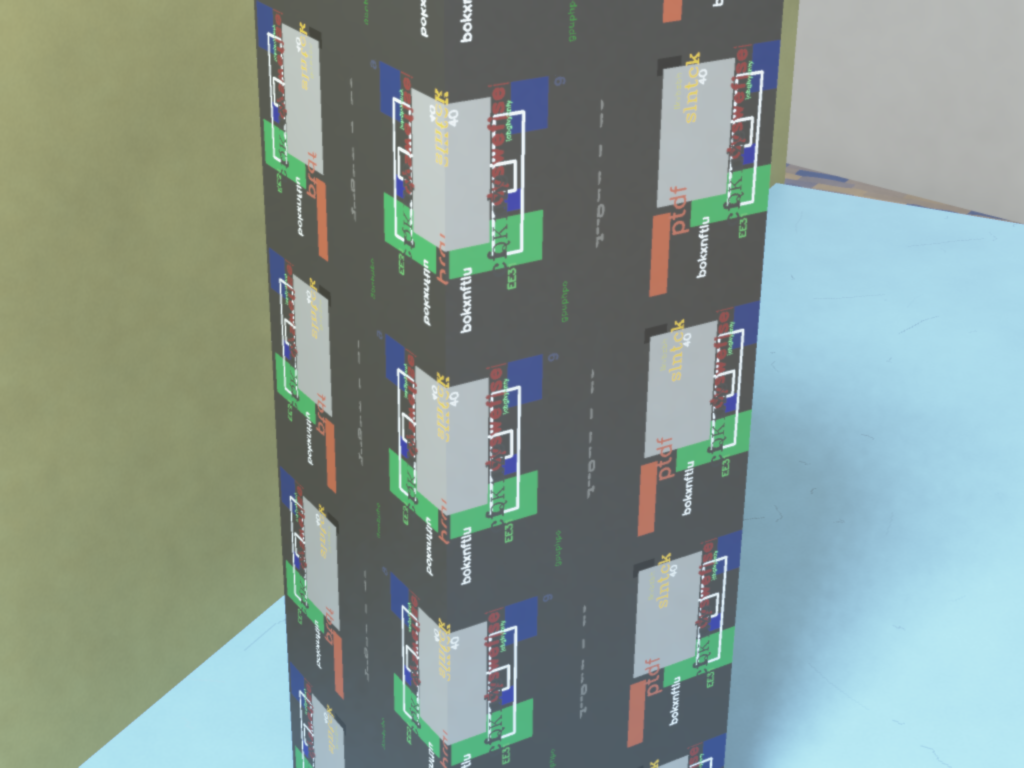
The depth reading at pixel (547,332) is 0.310 m.
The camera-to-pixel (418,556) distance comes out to 0.327 m.
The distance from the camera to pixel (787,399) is 0.601 m.
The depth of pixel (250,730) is 0.430 m.
